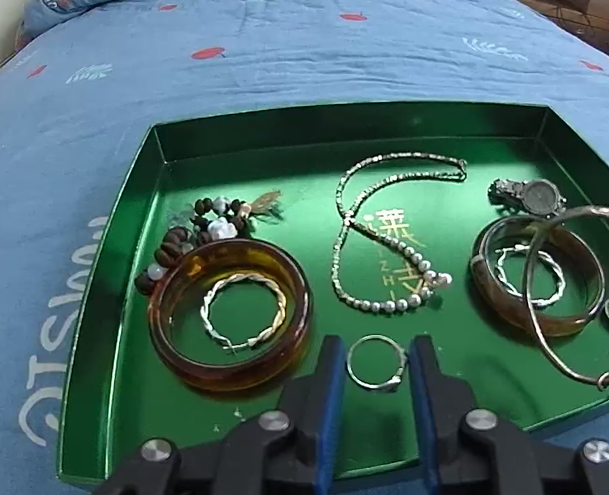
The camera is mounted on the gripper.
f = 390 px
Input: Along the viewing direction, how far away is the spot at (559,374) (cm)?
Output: It's 14.2 cm away.
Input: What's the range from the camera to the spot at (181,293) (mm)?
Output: Depth: 183 mm.
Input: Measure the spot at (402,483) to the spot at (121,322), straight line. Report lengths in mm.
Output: roughly 144 mm
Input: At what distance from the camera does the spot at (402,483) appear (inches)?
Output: About 4.8 in from the camera.
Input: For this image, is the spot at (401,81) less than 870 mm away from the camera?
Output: Yes
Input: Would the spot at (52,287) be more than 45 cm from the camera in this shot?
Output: No
